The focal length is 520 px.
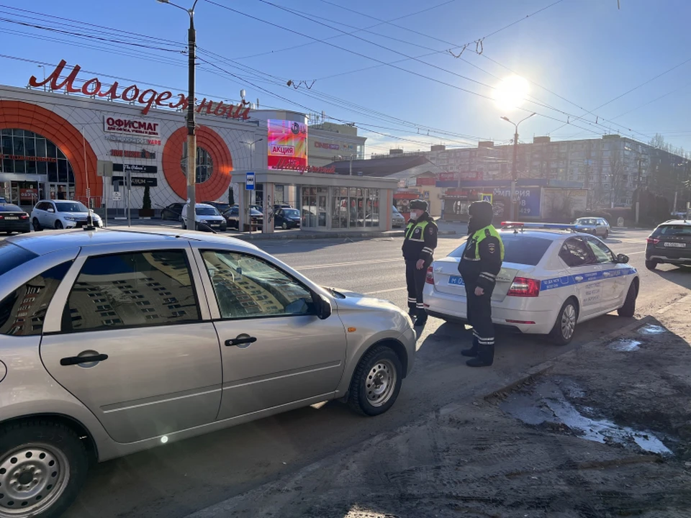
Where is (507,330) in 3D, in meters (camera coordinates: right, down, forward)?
(2.02, 0.89, 6.53)

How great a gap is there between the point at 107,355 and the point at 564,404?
13.4ft

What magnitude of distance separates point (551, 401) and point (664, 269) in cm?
1390

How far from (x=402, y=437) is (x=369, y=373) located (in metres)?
0.58

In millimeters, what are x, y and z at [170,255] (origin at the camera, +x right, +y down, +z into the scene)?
(-1131, -21, 3375)

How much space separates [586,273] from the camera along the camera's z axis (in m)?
7.16

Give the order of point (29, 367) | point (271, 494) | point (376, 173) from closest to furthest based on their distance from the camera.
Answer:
point (29, 367), point (271, 494), point (376, 173)

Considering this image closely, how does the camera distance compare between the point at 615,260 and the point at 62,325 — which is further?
the point at 615,260

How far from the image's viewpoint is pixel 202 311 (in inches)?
132

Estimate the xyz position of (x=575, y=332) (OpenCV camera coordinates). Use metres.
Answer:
(3.40, 1.08, 7.72)

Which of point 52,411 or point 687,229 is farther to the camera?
point 687,229

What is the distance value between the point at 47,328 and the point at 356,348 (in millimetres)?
2198

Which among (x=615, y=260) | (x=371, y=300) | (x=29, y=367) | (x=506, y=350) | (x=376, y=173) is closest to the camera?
(x=29, y=367)

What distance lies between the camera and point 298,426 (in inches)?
169

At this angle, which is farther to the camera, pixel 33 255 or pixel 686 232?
pixel 686 232

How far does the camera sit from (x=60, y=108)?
130 feet

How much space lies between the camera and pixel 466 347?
6766 millimetres

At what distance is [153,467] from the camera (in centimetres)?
356

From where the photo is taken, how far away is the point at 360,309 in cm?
426

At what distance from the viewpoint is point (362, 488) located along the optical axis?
333 centimetres

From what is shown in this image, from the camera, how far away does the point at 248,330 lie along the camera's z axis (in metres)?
3.51

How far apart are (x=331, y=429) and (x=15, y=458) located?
7.45 feet

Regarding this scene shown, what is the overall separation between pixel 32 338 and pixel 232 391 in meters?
1.24
